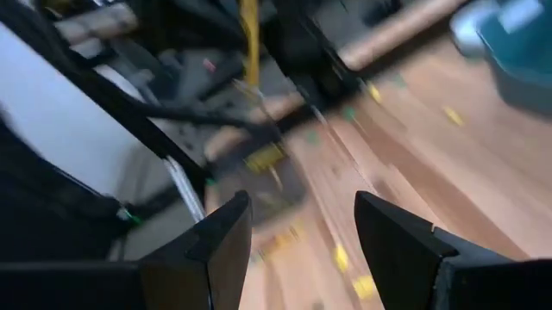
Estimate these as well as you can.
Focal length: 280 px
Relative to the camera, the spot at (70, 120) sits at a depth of 109.0 inches.
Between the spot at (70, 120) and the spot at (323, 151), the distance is 124.0 inches.
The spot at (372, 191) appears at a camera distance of 16.5 inches.
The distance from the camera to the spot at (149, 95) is 101.0 inches.
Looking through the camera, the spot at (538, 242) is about 11.0 inches away.
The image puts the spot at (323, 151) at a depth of 20.9 inches.
